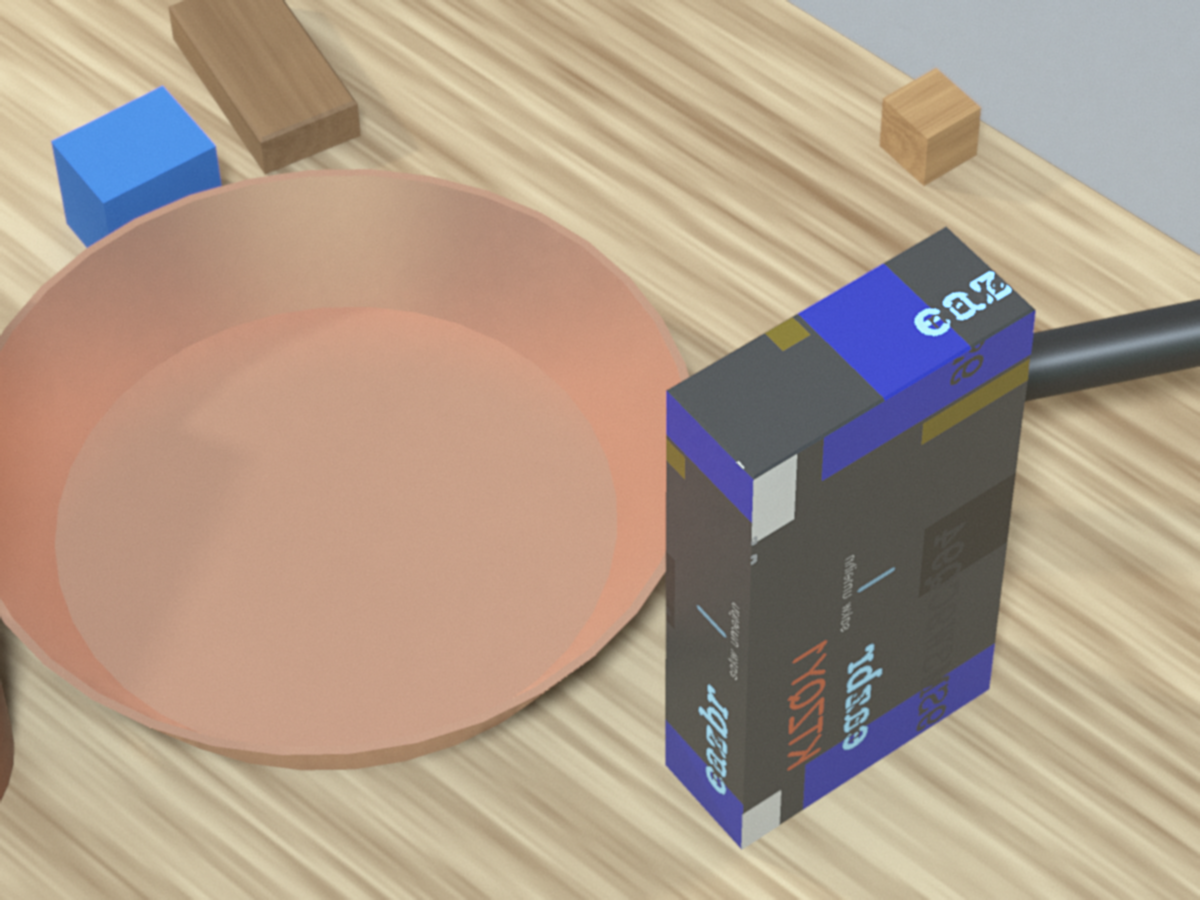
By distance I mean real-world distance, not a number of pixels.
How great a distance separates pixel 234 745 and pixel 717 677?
150 mm

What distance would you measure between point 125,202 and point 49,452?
0.312 ft

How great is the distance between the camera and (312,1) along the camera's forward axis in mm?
1394

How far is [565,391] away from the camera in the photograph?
127.2 cm

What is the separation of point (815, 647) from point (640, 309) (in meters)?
0.18

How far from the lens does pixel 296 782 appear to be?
1.18 m

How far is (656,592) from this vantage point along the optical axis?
4.017ft

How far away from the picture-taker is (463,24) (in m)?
1.39

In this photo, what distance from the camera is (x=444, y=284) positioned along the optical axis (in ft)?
4.22

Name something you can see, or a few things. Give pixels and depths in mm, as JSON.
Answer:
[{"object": "pan", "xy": [357, 461], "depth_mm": 1254}]

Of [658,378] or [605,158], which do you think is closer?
[658,378]

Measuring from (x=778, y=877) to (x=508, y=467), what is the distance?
18.0 cm

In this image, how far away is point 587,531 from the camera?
1235mm

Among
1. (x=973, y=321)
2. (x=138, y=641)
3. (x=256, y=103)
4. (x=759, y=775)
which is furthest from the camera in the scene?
(x=256, y=103)

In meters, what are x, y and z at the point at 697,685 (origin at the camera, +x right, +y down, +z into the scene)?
(0.029, 0.071, 1.124)

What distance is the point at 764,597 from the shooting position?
41.83 inches

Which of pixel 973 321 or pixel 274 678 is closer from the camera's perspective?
pixel 973 321

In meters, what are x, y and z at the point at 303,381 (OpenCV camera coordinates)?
(-0.101, -0.023, 1.276)
